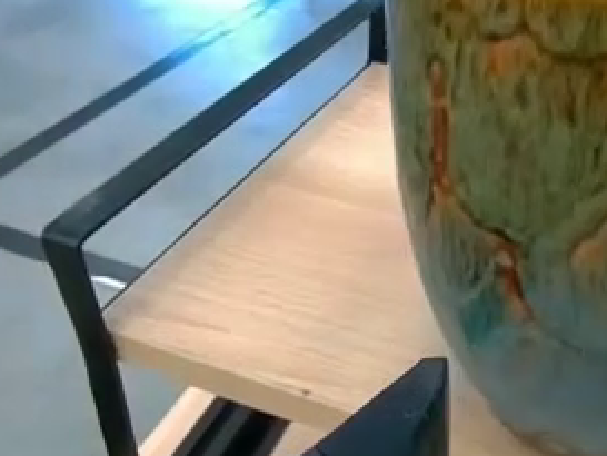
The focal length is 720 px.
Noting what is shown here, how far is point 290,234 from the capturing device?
23.2cm

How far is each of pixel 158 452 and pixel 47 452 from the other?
3.651ft

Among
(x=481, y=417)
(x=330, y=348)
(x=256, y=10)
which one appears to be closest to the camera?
(x=481, y=417)

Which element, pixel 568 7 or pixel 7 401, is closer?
pixel 568 7

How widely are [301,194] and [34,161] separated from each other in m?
1.940

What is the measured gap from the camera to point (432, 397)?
0.086m

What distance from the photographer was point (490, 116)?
108mm

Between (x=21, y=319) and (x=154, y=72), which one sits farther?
(x=154, y=72)

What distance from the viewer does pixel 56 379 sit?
1463 mm

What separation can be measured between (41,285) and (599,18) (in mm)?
1696

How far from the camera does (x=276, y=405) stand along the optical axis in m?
0.187

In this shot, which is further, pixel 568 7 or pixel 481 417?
pixel 481 417

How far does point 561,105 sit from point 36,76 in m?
2.513

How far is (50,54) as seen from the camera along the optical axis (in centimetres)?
255.9

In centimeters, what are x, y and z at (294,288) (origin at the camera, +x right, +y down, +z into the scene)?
(-0.2, 1.7, 21.3)

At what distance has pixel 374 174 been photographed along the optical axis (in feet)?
0.854

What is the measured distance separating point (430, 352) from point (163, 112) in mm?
2136

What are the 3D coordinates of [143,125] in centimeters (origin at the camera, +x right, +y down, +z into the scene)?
(-43.4, -28.7, 220.0)

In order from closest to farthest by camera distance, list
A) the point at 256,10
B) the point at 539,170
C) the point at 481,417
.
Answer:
1. the point at 539,170
2. the point at 481,417
3. the point at 256,10

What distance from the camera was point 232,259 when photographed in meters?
0.223

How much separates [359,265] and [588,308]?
0.355 feet

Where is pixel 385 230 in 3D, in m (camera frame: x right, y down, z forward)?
(0.027, 0.001, 0.234)

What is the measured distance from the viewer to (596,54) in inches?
3.68
